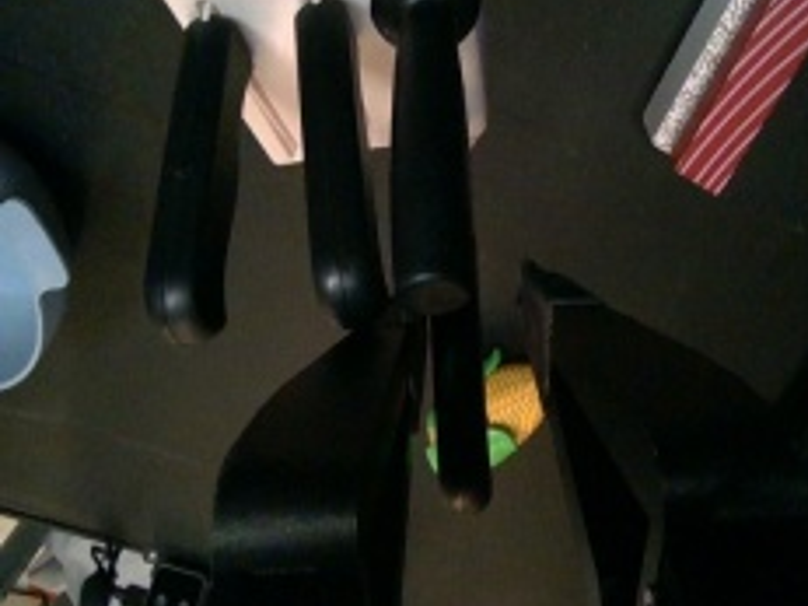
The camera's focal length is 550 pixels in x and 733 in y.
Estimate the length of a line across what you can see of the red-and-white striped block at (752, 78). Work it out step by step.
Actual span ≈ 2.4 cm
Opposite edges: (733, 68), (782, 94)
Span in the image = √((782 − 733)² + (94 − 68)²) = 55 px
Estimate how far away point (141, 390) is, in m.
0.370
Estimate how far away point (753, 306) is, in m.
0.311
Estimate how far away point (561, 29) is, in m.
0.252
